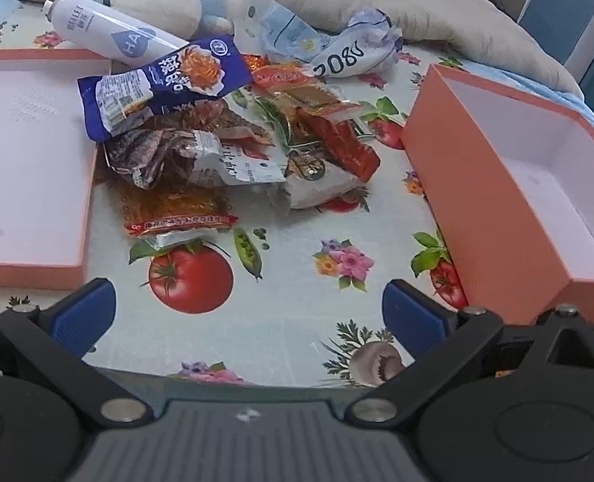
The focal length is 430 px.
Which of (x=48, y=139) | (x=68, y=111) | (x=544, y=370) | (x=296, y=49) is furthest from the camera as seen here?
(x=296, y=49)

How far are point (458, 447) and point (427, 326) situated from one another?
6.1 cm

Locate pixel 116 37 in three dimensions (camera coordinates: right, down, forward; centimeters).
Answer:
(-20.5, -23.1, 41.7)

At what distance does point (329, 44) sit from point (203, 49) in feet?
0.809

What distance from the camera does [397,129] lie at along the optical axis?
573mm

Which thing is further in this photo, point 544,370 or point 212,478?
point 544,370

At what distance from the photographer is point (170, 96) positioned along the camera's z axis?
14.83 inches

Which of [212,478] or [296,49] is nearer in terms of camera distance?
[212,478]

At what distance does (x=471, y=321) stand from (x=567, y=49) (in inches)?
77.45

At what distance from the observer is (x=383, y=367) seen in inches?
12.63

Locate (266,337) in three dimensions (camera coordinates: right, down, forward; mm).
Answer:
(-22, 73, 315)

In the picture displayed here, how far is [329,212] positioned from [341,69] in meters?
0.272

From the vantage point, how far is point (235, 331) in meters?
0.312

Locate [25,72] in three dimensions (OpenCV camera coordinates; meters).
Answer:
(-0.351, -0.211, 0.439)

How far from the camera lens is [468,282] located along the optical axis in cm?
39.2

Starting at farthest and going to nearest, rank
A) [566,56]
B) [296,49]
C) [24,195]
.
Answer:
[566,56] > [296,49] > [24,195]

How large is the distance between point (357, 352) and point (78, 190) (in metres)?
0.282

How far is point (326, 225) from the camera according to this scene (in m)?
0.413

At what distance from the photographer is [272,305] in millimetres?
337

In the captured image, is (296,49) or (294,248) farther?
(296,49)

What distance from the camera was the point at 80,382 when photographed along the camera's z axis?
0.066 meters

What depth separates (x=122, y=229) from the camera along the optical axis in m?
0.342

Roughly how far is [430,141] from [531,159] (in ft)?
0.846
